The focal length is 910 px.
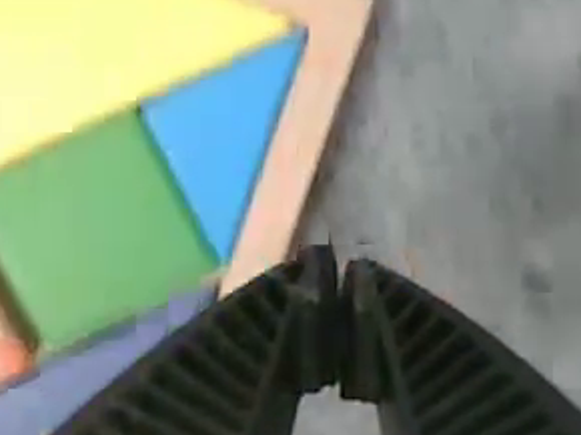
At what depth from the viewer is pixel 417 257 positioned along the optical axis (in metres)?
0.186

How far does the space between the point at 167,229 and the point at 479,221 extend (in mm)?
62

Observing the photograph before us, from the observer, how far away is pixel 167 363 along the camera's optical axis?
0.105m

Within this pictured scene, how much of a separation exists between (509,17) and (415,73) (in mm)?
22

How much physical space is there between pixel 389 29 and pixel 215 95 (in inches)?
1.45

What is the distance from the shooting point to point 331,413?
0.633ft

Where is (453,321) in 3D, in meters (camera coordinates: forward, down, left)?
(0.111, 0.013, -0.020)

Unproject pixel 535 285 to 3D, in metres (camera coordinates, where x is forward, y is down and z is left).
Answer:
(0.185, 0.014, -0.050)

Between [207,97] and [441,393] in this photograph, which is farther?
[207,97]

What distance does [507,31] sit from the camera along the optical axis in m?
0.176

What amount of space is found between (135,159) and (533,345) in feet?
0.291

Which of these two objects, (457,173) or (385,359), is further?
(457,173)

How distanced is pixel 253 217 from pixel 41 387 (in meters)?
0.052

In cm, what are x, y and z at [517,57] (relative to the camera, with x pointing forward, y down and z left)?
(17.7, -3.2, -4.5)

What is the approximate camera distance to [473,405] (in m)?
0.099

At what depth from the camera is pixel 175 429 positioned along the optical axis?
3.82 inches

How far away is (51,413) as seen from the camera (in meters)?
0.187

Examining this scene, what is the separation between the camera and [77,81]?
0.176 metres

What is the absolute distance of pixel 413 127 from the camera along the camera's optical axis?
0.181 m

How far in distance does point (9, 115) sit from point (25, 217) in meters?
0.020

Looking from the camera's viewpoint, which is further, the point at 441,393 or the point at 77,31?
the point at 77,31
